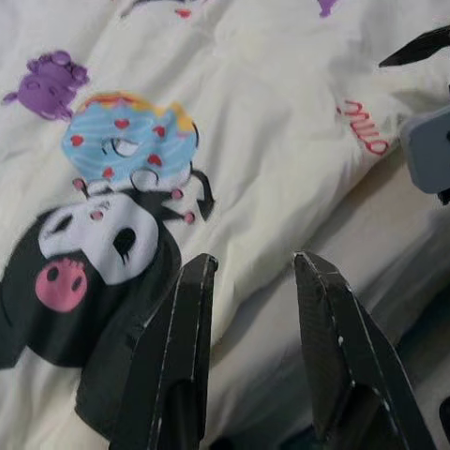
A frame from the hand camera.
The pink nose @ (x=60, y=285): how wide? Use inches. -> 1.5 in
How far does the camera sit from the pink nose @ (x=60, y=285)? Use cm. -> 28.1 cm
